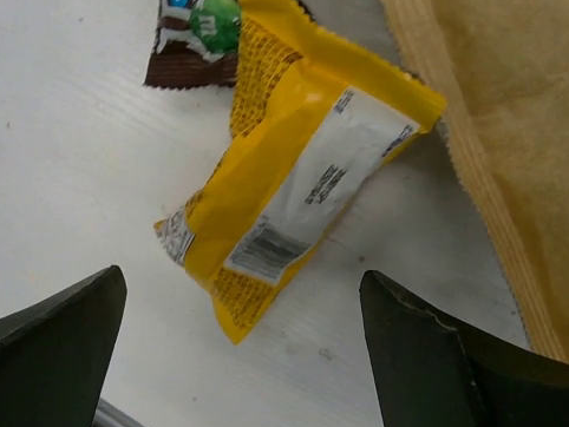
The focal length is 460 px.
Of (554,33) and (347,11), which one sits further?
(347,11)

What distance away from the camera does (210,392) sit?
0.227 m

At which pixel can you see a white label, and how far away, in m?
(290, 182), 0.134 m

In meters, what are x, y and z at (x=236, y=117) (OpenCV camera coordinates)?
(-0.014, -0.028, 0.138)

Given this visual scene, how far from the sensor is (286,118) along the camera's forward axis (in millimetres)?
125

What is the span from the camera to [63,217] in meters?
0.229

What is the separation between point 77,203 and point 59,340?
140mm

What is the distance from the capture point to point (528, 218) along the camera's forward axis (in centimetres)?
11.8

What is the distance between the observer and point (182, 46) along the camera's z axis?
0.517ft

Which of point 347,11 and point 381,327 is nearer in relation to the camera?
point 381,327

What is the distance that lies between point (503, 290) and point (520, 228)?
0.167ft

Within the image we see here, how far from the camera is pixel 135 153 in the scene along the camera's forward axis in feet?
0.664

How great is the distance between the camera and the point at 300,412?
0.691 feet

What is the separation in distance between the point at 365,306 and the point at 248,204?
1.90 inches

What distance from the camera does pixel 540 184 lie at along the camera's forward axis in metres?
0.114

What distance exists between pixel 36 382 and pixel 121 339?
16.1cm

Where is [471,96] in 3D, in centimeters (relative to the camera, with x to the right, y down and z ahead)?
(4.6, -2.9, 11.8)

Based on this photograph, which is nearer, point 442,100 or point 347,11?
point 442,100
